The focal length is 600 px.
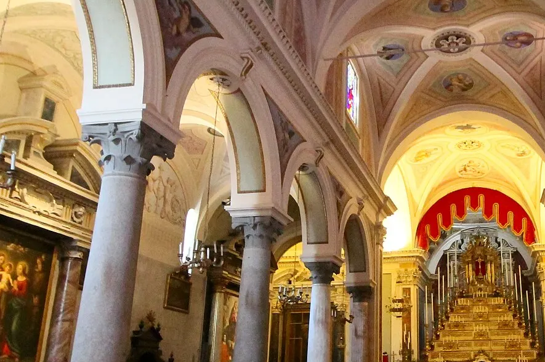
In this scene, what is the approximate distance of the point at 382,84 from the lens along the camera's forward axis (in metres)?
17.2

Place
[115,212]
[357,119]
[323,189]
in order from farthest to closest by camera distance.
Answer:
1. [357,119]
2. [323,189]
3. [115,212]

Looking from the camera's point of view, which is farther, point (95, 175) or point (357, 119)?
point (357, 119)

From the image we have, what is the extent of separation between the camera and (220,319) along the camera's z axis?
17366 mm

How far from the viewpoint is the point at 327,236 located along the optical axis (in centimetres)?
1369

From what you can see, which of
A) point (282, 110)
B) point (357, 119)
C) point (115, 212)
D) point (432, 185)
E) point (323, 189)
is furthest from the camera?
point (432, 185)

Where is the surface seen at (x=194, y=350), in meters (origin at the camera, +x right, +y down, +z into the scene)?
(-1.87, 4.38, 16.25)

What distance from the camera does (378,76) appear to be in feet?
55.9

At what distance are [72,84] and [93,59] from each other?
5.63 meters

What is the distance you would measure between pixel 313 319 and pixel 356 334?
8.72 ft

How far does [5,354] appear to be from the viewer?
11.2 meters

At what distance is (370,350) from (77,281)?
767 cm

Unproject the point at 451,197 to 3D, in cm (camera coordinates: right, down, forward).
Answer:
(816, 74, 2650)

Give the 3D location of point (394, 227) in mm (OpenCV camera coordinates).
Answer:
(5018, 1906, 24164)

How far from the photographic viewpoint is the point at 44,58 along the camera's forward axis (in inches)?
483

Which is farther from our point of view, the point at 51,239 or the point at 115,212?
the point at 51,239

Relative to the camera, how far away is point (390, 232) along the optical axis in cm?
2415

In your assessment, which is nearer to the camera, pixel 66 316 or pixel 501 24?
pixel 66 316

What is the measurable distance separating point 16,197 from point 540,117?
41.3 feet

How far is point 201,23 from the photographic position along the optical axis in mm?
8384

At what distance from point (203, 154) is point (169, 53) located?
355 inches

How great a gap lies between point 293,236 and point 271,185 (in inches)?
468

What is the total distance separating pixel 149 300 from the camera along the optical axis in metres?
14.7
